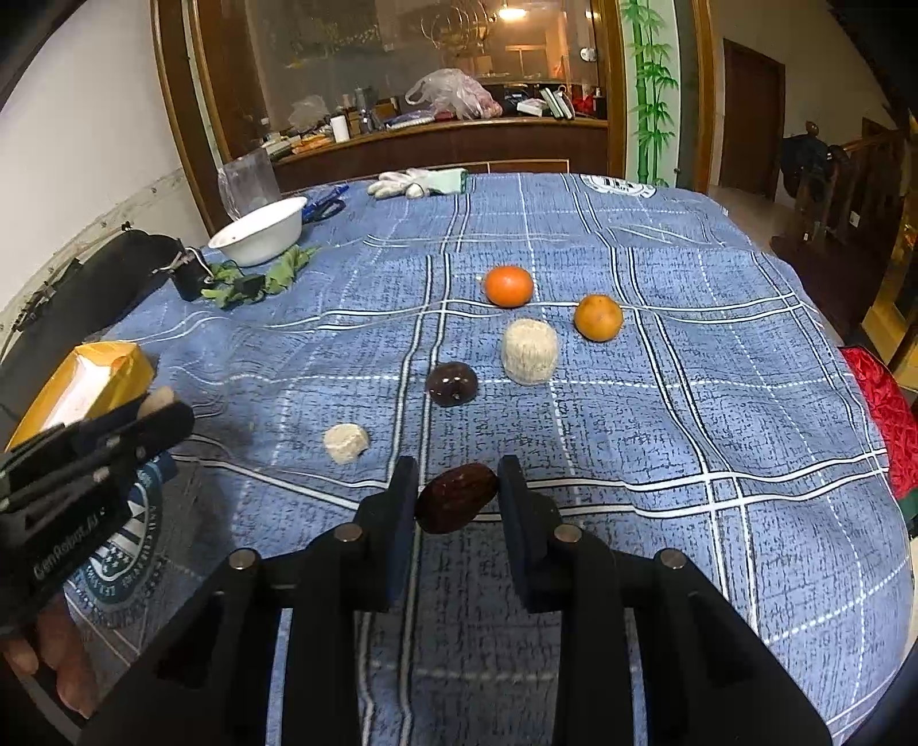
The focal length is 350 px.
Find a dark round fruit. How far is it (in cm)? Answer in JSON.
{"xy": [451, 384], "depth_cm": 19.1}
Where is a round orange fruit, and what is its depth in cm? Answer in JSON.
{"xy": [597, 317], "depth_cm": 20.4}
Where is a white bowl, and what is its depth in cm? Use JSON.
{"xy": [263, 234], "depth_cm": 35.7}
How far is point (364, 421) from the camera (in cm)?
19.6
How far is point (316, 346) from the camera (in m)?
0.246
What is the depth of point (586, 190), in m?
0.428
